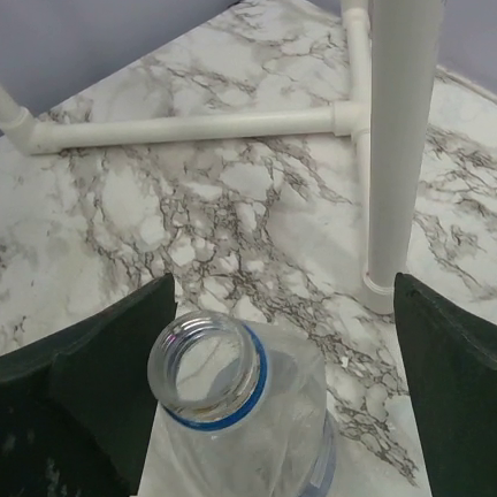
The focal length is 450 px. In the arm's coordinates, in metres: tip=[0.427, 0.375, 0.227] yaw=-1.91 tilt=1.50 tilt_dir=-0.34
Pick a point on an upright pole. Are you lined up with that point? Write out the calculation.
Upright pole: pixel (406, 121)
Going straight down, the gripper lands at: (317, 429)
Gap right in the image ≈ 0.052 m
Gap up in the image ≈ 0.076 m
Image right, in the arm's axes = (cos(yaw), sin(yaw)) = (cos(-1.91), sin(-1.91)) = (-0.333, -0.943)
Image up, in the arm's axes = (-sin(yaw), cos(yaw)) = (0.943, -0.333)
Move = gap right · image right + gap up · image up = 0.052 · (-0.333, -0.943) + 0.076 · (0.943, -0.333) = (0.054, -0.074) m
Target = tip + move = (0.427, 0.375) + (0.054, -0.074) = (0.481, 0.301) m
Distance to move = √(0.054² + (-0.074)²) = 0.092 m
Lined up (within 0.02 m)? 0.092 ≥ 0.02, so no
